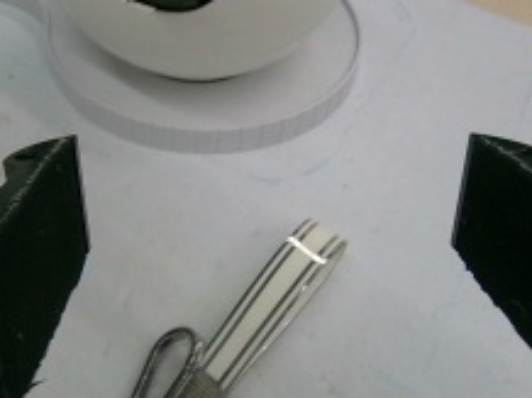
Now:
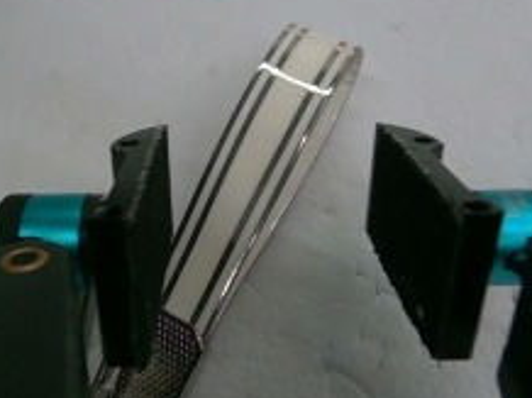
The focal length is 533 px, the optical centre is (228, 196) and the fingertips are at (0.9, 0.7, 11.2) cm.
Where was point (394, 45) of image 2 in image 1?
[371, 241]
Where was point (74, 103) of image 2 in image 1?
[168, 233]
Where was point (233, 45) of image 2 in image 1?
[272, 219]
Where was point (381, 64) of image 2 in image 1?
[361, 252]
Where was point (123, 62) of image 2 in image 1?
[202, 214]
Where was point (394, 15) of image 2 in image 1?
[375, 221]
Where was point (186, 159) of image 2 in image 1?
[231, 286]
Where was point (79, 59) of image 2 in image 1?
[175, 206]
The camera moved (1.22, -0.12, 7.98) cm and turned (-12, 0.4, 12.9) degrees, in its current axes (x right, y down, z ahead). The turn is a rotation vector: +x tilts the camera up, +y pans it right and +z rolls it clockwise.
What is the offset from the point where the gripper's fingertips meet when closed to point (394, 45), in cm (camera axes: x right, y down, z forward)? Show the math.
Match in image 1: (371, 241)
Lens distortion: small
Corrected for the turn = (371, 241) rotated by (12, -0.4, -12.9) degrees = (362, 97)
Shift in y = 97 − 45 = 52 px
Pixels from centre = 97 − 196 = -99 px
Depth = (focal length × move down − pixels from centre × move ahead) ÷ shift = (533 × (-0.12) − (-99) × 7.98) ÷ 52 = (-63.96 − (-790.02)) ÷ 52 = 726.06 ÷ 52 = 14.0 cm
Right of the camera = (x − centre x) × depth ÷ focal length = (394 − 228) × 14.0 ÷ 533 = 4.4 cm
Down from the camera = (y − centre y) × depth ÷ focal length = (45 − 196) × 14.0 ÷ 533 = -4.0 cm
From the fingertips = (right, down, depth) − fingertips = (4.4, -4.0, 14.0) − (0.9, 0.7, 11.2) = (3.5, -4.7, 2.8) cm
Between the fingers? no
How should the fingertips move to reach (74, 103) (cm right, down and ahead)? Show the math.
Match in image 1: (168, 233)
Lens distortion: small
Corrected for the turn = (168, 233) rotated by (12, -0.4, -12.9) degrees = (161, 135)
Shift in x = 161 − 74 = 87 px
Pixels from centre = 161 − 228 = -67 px
Depth = (focal length × move right − pixels from centre × move ahead) ÷ shift = (533 × 1.22 − (-67) × 7.98) ÷ 87 = (650.26 − (-534.66)) ÷ 87 = 1184.92 ÷ 87 = 13.6 cm
Right of the camera = (x − centre x) × depth ÷ focal length = (74 − 228) × 13.6 ÷ 533 = -3.9 cm
Down from the camera = (y − centre y) × depth ÷ focal length = (103 − 196) × 13.6 ÷ 533 = -2.4 cm
From the fingertips = (right, down, depth) − fingertips = (-3.9, -2.4, 13.6) − (0.9, 0.7, 11.2) = (-4.8, -3.1, 2.4) cm
Between the fingers? no
